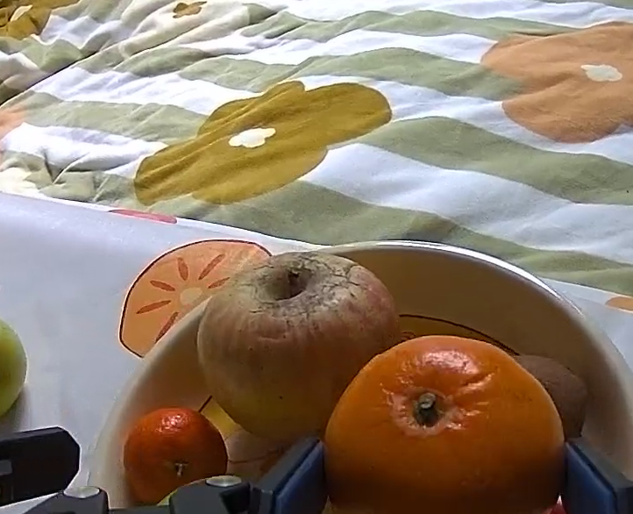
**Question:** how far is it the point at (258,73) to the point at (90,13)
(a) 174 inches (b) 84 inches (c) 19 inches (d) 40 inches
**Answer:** c

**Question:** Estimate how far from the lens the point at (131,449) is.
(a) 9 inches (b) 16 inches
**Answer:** a

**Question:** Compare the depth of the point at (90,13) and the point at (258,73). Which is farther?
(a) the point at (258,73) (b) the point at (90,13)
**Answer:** b

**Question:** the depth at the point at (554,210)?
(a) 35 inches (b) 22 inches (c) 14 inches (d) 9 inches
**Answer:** b

